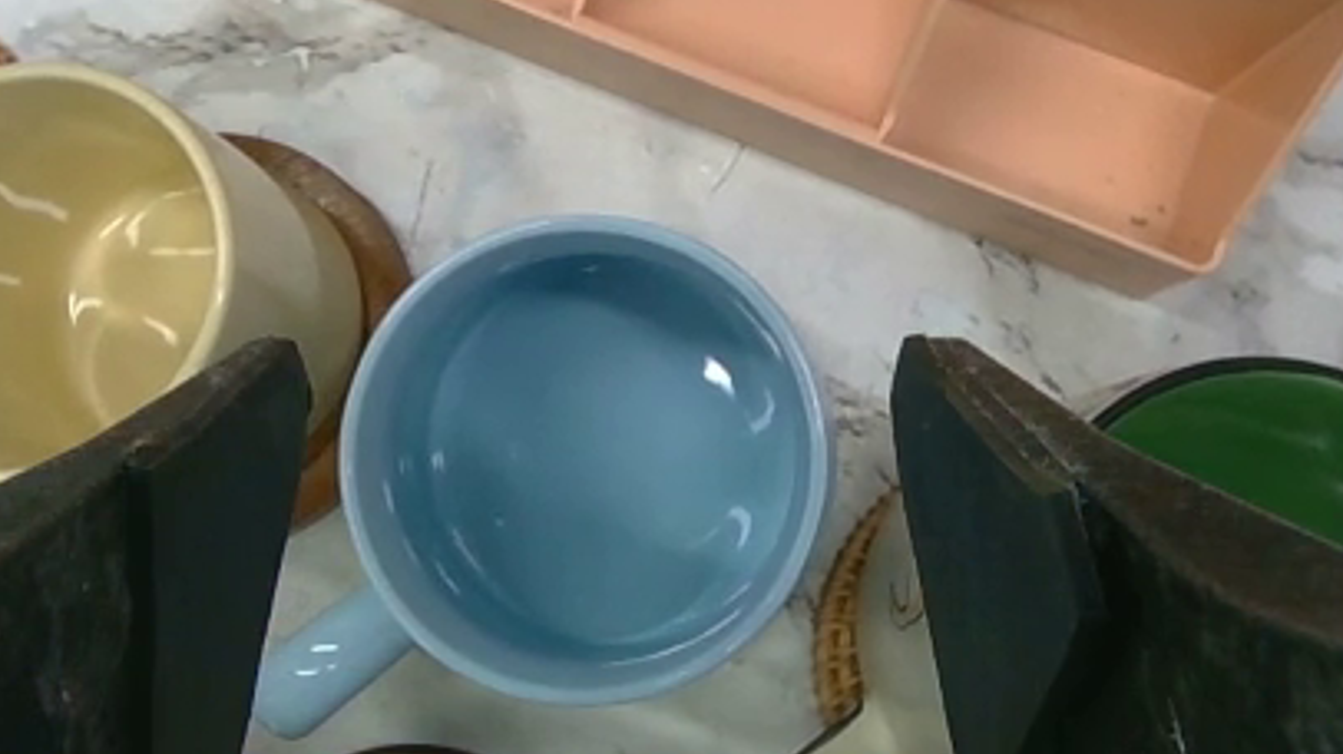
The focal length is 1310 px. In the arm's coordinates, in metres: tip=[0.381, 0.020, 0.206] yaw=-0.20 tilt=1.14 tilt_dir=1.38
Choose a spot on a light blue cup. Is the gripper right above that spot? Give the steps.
Light blue cup: at (590, 461)
Spot straight below the gripper: (637, 462)
Error right in the image ≈ -0.011 m
Error up in the image ≈ 0.000 m
Image right, in the arm's axes = (cos(yaw), sin(yaw)) = (cos(-0.20), sin(-0.20)) = (0.980, -0.199)
Image up, in the arm's axes = (-sin(yaw), cos(yaw)) = (0.199, 0.980)
Move = error right × image right + error up × image up = -0.011 × (0.980, -0.199) + 0.000 × (0.199, 0.980) = (-0.011, 0.002) m
Goal = tip + move = (0.381, 0.020) + (-0.011, 0.002) = (0.370, 0.022) m
Distance to move = √((-0.011)² + 0.002²) = 0.011 m
Lined up (within 0.02 m)? 0.011 < 0.02, so yes
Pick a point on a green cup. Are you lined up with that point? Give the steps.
Green cup: at (1301, 441)
Spot straight below the gripper: (637, 462)
Error right in the image ≈ 0.129 m
Error up in the image ≈ -0.003 m
Image right, in the arm's axes = (cos(yaw), sin(yaw)) = (cos(-0.20), sin(-0.20)) = (0.980, -0.199)
Image up, in the arm's axes = (-sin(yaw), cos(yaw)) = (0.199, 0.980)
Move = error right × image right + error up × image up = 0.129 × (0.980, -0.199) + (-0.003) × (0.199, 0.980) = (0.126, -0.029) m
Goal = tip + move = (0.381, 0.020) + (0.126, -0.029) = (0.507, -0.009) m
Distance to move = √(0.126² + (-0.029)²) = 0.129 m
Lined up (within 0.02 m)? 0.129 ≥ 0.02, so no
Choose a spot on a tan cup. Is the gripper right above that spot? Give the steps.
Tan cup: at (44, 252)
Spot straight below the gripper: (637, 462)
Error right in the image ≈ -0.139 m
Error up in the image ≈ 0.048 m
Image right, in the arm's axes = (cos(yaw), sin(yaw)) = (cos(-0.20), sin(-0.20)) = (0.980, -0.199)
Image up, in the arm's axes = (-sin(yaw), cos(yaw)) = (0.199, 0.980)
Move = error right × image right + error up × image up = -0.139 × (0.980, -0.199) + 0.048 × (0.199, 0.980) = (-0.127, 0.075) m
Goal = tip + move = (0.381, 0.020) + (-0.127, 0.075) = (0.254, 0.095) m
Distance to move = √((-0.127)² + 0.075²) = 0.147 m
Lined up (within 0.02 m)? 0.147 ≥ 0.02, so no
